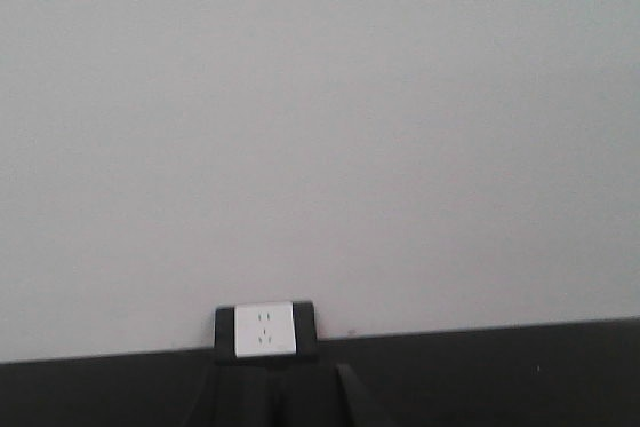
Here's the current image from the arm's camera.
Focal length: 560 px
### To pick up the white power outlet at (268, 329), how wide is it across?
8.5 centimetres

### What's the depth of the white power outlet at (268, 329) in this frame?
80.2 centimetres

